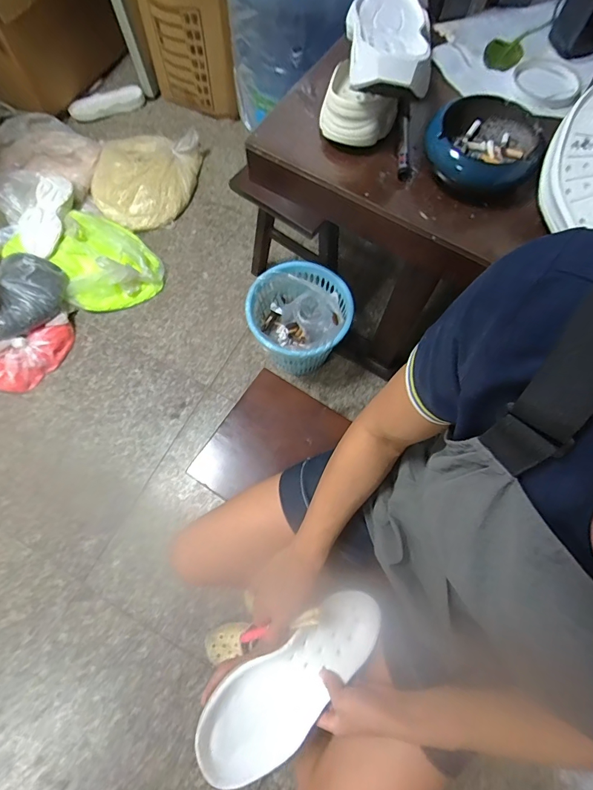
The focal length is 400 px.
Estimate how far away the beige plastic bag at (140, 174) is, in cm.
135.5
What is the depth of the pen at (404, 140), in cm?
53.4
